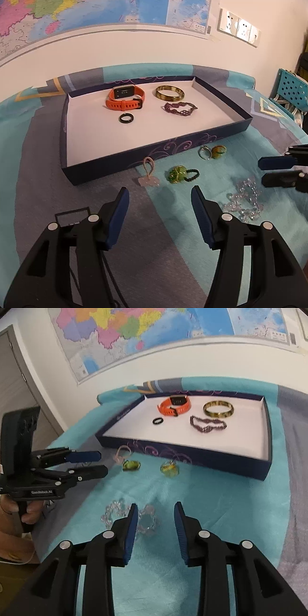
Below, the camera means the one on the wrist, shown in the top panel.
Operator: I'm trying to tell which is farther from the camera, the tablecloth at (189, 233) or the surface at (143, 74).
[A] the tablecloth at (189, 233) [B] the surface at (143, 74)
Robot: [B] the surface at (143, 74)
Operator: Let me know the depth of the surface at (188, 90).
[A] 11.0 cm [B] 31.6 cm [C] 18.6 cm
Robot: [B] 31.6 cm
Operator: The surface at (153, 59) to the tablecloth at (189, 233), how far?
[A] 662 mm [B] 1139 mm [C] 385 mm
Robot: [C] 385 mm
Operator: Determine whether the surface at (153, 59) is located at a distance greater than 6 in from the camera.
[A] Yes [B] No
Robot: [A] Yes
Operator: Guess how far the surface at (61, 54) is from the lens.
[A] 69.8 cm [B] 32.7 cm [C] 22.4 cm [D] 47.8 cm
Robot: [C] 22.4 cm
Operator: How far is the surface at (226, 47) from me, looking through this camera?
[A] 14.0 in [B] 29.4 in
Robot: [A] 14.0 in
